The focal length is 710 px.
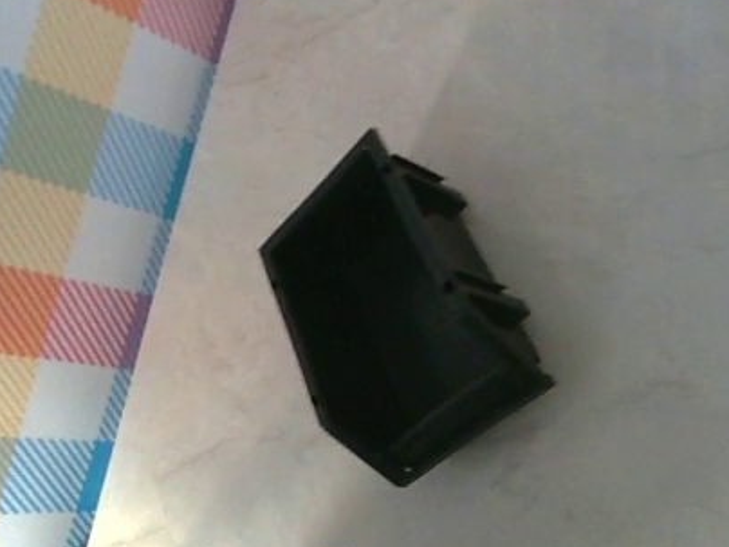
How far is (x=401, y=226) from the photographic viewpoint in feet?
1.667

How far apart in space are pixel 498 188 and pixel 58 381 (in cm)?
52.2

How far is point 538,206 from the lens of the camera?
43.8 centimetres

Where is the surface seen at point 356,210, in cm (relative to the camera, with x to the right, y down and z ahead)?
(-0.6, -4.1, 47.7)

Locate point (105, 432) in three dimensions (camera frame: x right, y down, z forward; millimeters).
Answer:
(-294, 180, 785)

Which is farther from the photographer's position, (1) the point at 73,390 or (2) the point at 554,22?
(1) the point at 73,390

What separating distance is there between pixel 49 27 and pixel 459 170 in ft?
1.394

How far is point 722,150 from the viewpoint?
1.216 feet

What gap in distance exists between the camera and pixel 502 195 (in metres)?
0.458

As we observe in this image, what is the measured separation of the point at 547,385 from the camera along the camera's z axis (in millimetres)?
377

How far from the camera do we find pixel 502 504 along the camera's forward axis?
1.347 feet

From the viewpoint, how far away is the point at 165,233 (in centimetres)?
78.3

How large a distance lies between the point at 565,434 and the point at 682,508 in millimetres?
72

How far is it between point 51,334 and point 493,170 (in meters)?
0.495

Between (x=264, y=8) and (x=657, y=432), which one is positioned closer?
(x=657, y=432)

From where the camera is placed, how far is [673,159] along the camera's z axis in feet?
1.271

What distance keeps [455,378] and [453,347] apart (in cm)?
2.0

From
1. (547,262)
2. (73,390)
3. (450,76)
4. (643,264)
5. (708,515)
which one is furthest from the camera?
(73,390)

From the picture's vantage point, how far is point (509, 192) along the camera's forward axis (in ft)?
1.492

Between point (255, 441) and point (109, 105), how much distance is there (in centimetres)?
37.3

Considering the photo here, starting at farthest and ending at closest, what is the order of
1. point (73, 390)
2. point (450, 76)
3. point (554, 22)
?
point (73, 390)
point (450, 76)
point (554, 22)

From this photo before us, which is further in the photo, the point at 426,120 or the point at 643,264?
the point at 426,120

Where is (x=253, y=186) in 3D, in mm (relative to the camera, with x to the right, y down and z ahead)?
(-100, -78, 647)
